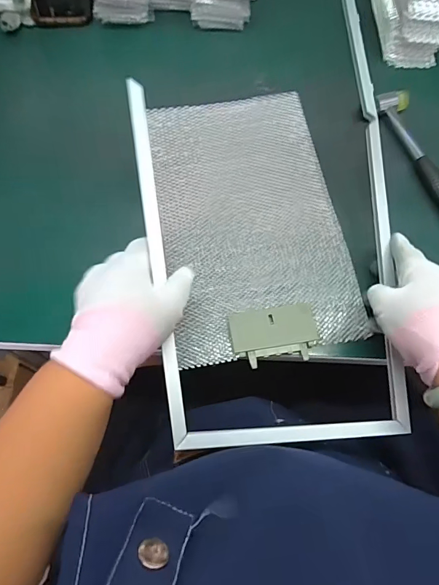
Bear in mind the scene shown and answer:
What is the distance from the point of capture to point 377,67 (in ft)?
1.84

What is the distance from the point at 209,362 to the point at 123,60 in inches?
17.81

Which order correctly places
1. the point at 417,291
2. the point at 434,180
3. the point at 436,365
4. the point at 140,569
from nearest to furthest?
1. the point at 140,569
2. the point at 436,365
3. the point at 417,291
4. the point at 434,180

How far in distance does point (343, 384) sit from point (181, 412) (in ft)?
0.95

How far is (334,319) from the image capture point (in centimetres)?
40.9

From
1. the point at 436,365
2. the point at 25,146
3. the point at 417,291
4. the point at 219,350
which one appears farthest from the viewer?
the point at 25,146

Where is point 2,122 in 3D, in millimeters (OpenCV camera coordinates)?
(-279, -218, 509)

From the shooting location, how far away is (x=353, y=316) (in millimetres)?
409

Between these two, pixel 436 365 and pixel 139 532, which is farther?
pixel 436 365

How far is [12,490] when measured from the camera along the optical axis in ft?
0.88

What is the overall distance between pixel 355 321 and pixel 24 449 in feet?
1.03

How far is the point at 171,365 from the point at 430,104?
1.631 feet

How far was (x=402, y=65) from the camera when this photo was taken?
0.55 metres

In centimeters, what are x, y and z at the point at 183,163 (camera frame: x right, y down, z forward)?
(-4.4, -15.6, 48.1)

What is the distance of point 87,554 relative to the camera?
0.17 metres

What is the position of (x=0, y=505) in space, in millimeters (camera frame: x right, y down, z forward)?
(-144, 140, 262)

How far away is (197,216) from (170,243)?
0.162ft

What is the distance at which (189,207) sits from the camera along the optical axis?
45.9cm

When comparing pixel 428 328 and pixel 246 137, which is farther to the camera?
pixel 246 137

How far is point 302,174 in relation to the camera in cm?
47.4

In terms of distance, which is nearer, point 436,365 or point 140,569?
point 140,569

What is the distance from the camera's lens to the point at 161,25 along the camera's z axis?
57.3 cm

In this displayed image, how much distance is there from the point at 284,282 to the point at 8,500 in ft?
1.00
